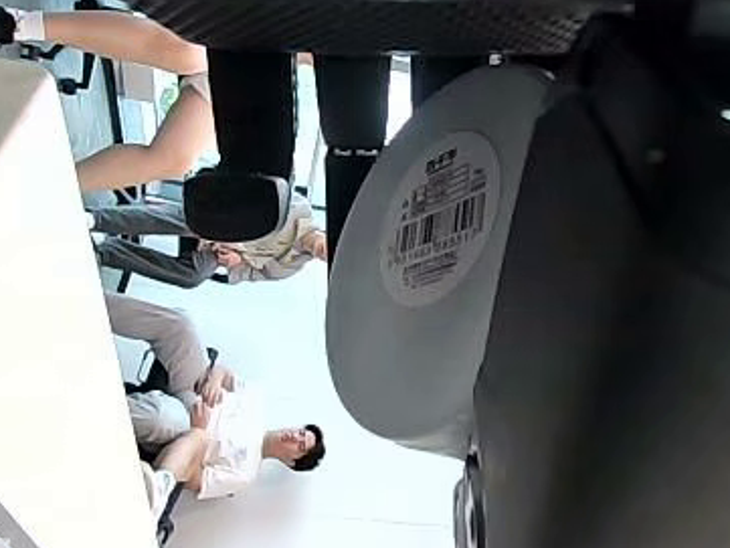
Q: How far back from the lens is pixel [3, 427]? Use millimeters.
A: 293
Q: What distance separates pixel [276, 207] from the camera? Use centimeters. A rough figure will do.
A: 15
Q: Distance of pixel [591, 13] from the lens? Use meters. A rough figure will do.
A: 0.06
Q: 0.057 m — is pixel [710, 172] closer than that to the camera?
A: yes
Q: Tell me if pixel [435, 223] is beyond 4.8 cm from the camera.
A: yes
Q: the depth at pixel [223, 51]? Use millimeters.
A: 127
